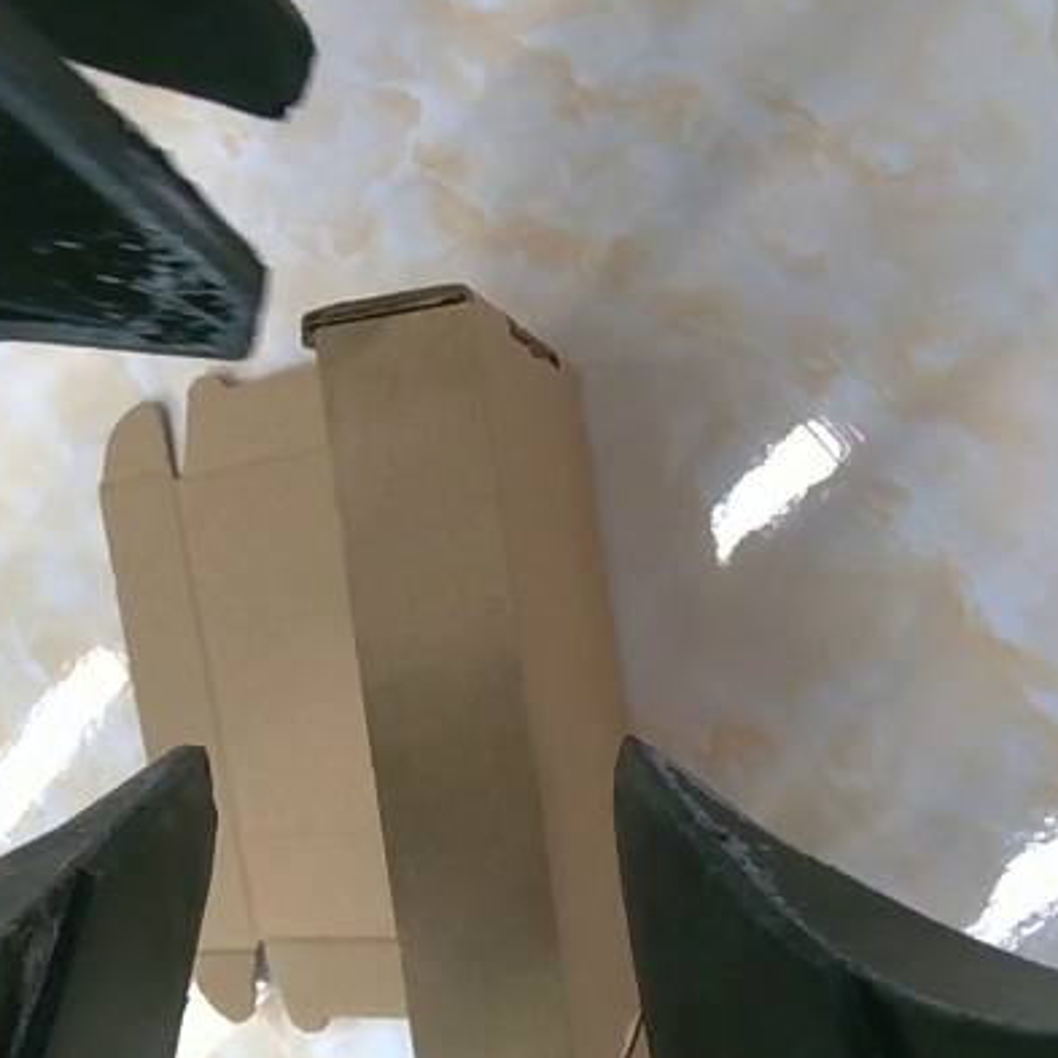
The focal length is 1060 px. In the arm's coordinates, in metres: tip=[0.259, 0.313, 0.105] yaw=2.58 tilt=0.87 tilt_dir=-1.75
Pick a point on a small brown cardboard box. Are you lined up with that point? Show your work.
Small brown cardboard box: pixel (367, 590)
Where the gripper would land if lowered vertically: (433, 759)
Error right in the picture ≈ -0.010 m
Error up in the picture ≈ 0.025 m
Picture right, in the arm's axes = (cos(yaw), sin(yaw)) = (cos(2.58), sin(2.58)) = (-0.846, 0.533)
Picture up, in the arm's axes = (-sin(yaw), cos(yaw)) = (-0.533, -0.846)
Move = error right * picture right + error up * picture up = -0.010 * (-0.846, 0.533) + 0.025 * (-0.533, -0.846) = (-0.005, -0.026) m
Target = tip + move = (0.259, 0.313) + (-0.005, -0.026) = (0.254, 0.287) m
Length of the move = sqrt((-0.005)^2 + (-0.026)^2) = 0.026 m
Lined up (within 0.02 m)? 0.026 >= 0.02, so no
